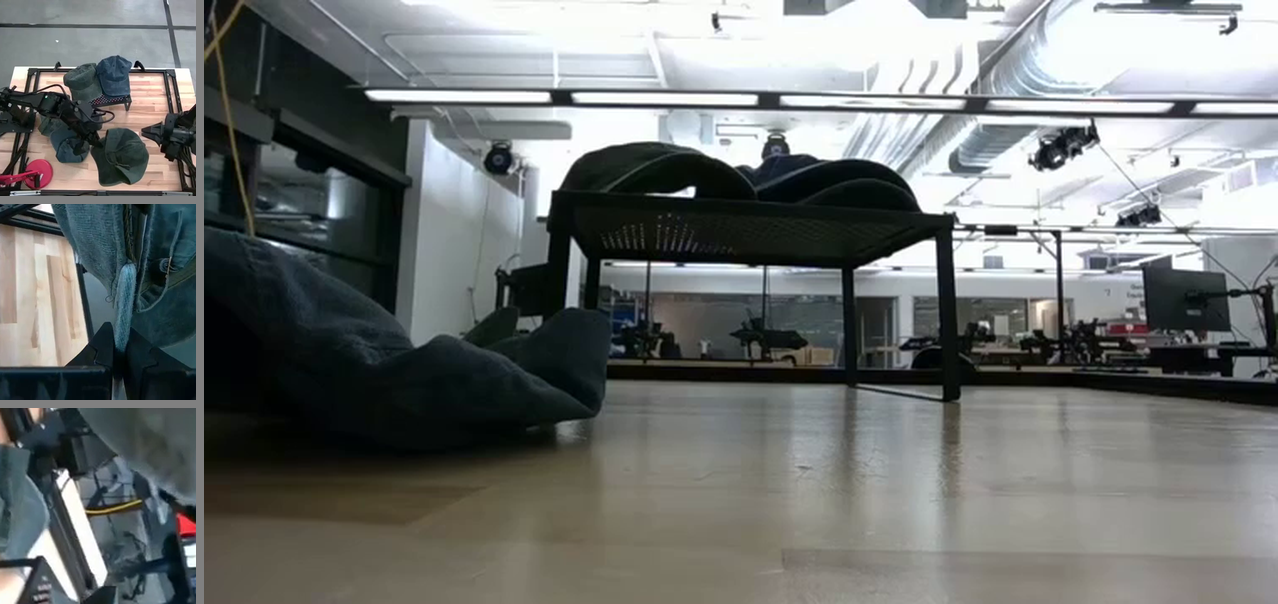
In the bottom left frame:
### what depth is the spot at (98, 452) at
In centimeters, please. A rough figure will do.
Maybe 74 centimeters.

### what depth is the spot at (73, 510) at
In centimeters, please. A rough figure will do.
Maybe 96 centimeters.

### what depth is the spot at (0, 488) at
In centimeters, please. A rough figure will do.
Maybe 67 centimeters.

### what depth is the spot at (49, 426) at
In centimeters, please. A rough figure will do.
Maybe 83 centimeters.

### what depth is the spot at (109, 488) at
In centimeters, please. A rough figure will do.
Maybe 369 centimeters.

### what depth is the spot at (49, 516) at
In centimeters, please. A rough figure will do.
Maybe 85 centimeters.

